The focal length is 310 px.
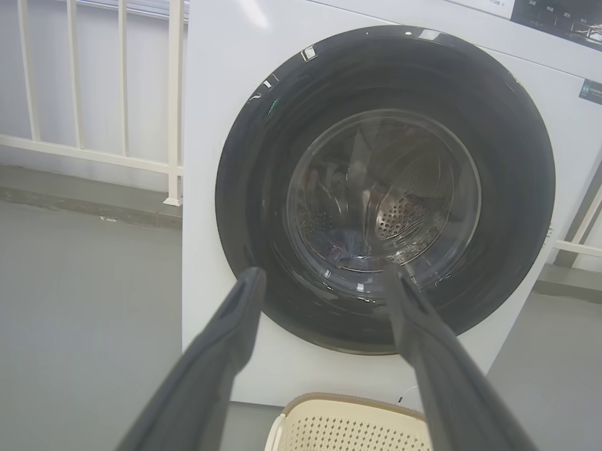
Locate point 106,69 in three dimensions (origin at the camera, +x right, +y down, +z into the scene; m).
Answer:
(-0.619, -0.499, 0.994)

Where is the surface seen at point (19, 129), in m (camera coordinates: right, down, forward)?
(-0.981, -0.334, 1.104)

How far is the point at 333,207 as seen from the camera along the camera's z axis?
18.36 inches

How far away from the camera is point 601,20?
33.4 centimetres

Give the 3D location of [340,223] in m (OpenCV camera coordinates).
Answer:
(0.062, -0.003, 0.476)

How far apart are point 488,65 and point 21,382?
2.844 feet

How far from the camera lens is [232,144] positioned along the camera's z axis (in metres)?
0.373

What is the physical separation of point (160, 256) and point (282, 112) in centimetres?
74.2

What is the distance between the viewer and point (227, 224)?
0.418 m

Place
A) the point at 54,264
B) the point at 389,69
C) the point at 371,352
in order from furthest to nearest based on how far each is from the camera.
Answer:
1. the point at 54,264
2. the point at 371,352
3. the point at 389,69

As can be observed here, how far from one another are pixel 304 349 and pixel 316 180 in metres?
0.301

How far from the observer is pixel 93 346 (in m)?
0.639

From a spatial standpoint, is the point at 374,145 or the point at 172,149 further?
the point at 172,149

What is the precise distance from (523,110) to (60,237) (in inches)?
46.09

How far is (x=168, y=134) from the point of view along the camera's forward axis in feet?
3.491

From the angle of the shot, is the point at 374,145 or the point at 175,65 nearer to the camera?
the point at 374,145

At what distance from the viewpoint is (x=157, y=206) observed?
1126 millimetres

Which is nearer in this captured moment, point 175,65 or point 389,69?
point 389,69

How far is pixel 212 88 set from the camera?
1.222 feet

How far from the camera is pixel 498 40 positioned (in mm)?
345

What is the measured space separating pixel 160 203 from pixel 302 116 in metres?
0.917

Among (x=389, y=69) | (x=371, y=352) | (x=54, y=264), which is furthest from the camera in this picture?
(x=54, y=264)

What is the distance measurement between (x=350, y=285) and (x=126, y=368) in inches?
18.05
